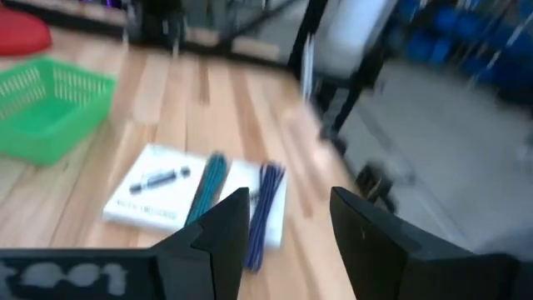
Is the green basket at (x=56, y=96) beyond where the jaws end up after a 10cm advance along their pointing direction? Yep.
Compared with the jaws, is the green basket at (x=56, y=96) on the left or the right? Left.
